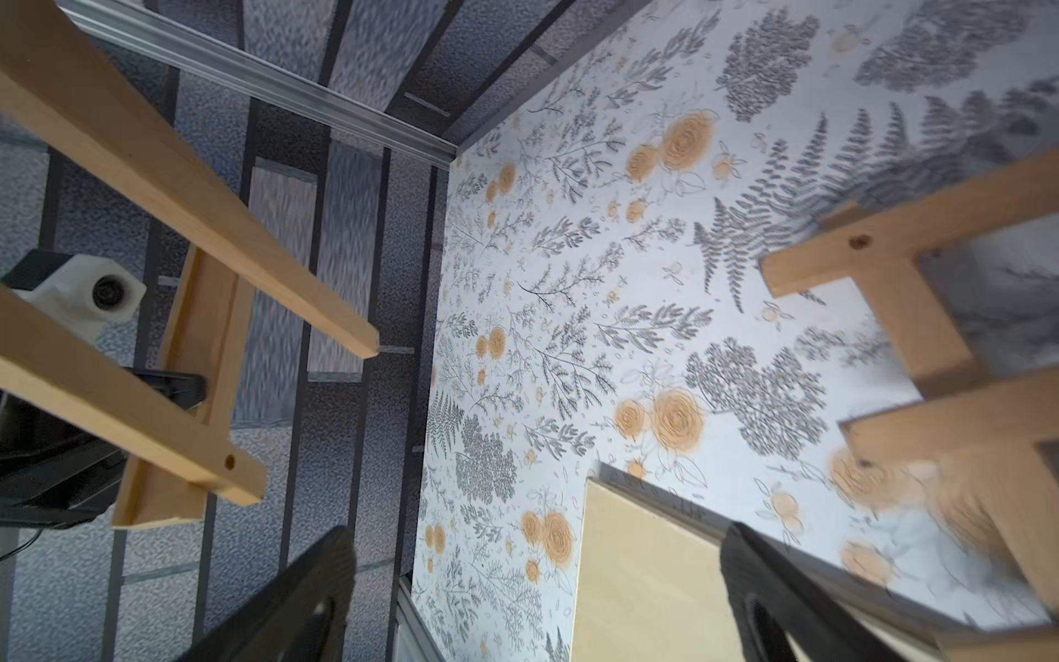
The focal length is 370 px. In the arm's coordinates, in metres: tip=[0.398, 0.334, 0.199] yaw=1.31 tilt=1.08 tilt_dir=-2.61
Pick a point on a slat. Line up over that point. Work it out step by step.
Slat: at (167, 431)
Spot straight below the gripper: (806, 479)
Gap right in the image ≈ -0.154 m
Gap up in the image ≈ 0.024 m
Image right, in the arm's axes = (cos(yaw), sin(yaw)) = (cos(1.31), sin(1.31)) = (0.258, 0.966)
Image up, in the arm's axes = (-sin(yaw), cos(yaw)) = (-0.966, 0.258)
Move = gap right * image right + gap up * image up = -0.154 * (0.258, 0.966) + 0.024 * (-0.966, 0.258) = (-0.063, -0.143) m
New position = tip + move = (0.398, 0.334) + (-0.063, -0.143) = (0.335, 0.191) m
Distance to move = sqrt((-0.063)^2 + (-0.143)^2) = 0.156 m
Lined up before moving (within 0.02 m)? 0.156 >= 0.02, so no
